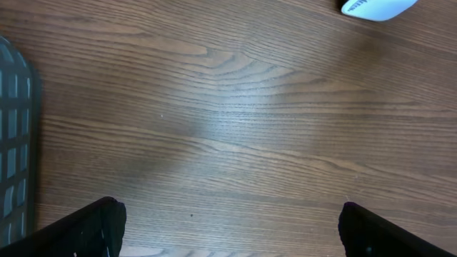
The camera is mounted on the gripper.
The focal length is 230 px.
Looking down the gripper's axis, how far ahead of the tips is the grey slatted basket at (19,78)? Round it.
Around 15 centimetres.
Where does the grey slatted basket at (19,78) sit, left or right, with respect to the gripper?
Left.
